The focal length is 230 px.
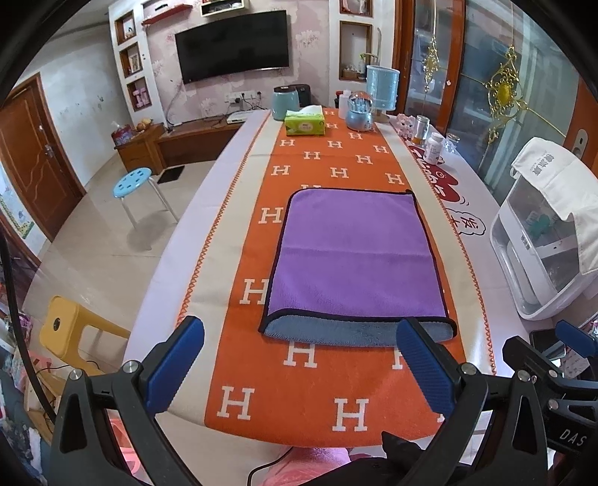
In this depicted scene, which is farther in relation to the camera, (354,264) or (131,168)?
(131,168)

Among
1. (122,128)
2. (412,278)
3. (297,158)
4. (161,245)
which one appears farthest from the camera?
(122,128)

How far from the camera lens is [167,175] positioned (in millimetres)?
2019

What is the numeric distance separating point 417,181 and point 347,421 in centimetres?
57.6

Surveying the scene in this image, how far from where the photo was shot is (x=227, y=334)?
0.312 m

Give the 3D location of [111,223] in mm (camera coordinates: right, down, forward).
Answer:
(-1768, -283, 1651)

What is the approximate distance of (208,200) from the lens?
0.507 metres

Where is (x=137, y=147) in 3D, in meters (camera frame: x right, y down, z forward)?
(-1.671, -1.101, 1.780)

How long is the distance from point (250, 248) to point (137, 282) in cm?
132.2

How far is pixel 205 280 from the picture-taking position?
37.0cm

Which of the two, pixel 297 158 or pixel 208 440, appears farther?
pixel 297 158

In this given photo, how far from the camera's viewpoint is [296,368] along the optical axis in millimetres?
281

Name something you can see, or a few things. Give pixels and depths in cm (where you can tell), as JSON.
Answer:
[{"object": "snow globe", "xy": [359, 112], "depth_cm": 69.3}, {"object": "yellow stool", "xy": [70, 329]}, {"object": "green tissue box", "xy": [305, 125], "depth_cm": 68.2}, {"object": "white pill bottle", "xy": [433, 148], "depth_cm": 56.9}, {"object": "towel", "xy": [354, 258], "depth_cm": 38.6}, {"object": "orange runner", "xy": [299, 393], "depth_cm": 25.9}]

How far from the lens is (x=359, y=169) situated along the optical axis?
0.571 metres

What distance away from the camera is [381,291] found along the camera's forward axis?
1.129ft

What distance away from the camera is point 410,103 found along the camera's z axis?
125.0cm

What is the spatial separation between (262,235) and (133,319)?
48.58 inches

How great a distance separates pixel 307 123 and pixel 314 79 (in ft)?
5.402
